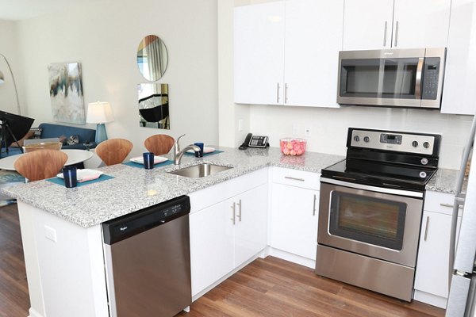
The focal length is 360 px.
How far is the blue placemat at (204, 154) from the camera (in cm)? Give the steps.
Edge pixels: (185, 154), (223, 151)
Physical span ~ 35.9 cm
Span in pixels = sqrt((223 - 185)**2 + (154 - 151)**2) = 38 px
Depth = focal length * physical span / span in pixels = 360 * 35.9 / 38 = 340.1 cm
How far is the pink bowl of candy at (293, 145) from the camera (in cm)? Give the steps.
Edge pixels: (279, 146), (306, 146)
Physical span ~ 24.2 cm
Span in pixels = 306 - 279 = 27 px
Depth = focal length * physical span / span in pixels = 360 * 24.2 / 27 = 322.7 cm
